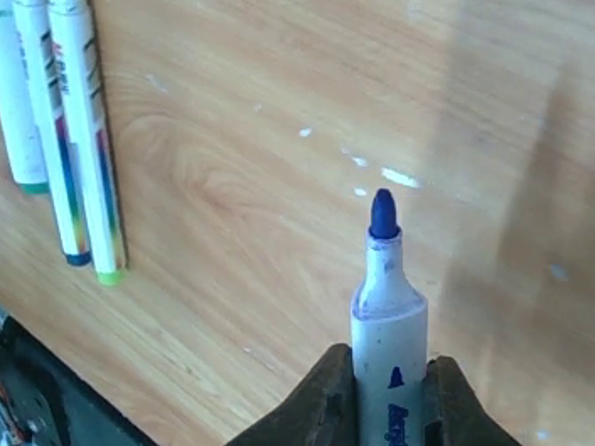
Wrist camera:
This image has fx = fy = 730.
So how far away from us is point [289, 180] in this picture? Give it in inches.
I'd estimate 7.0 inches.
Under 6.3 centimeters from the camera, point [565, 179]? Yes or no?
No
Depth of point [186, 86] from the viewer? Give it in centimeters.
Somewhere near 18.9 centimeters.
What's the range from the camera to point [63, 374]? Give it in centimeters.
It's 39.4 centimeters away.
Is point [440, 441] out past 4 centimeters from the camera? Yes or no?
Yes
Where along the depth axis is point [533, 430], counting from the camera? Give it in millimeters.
154 millimeters.
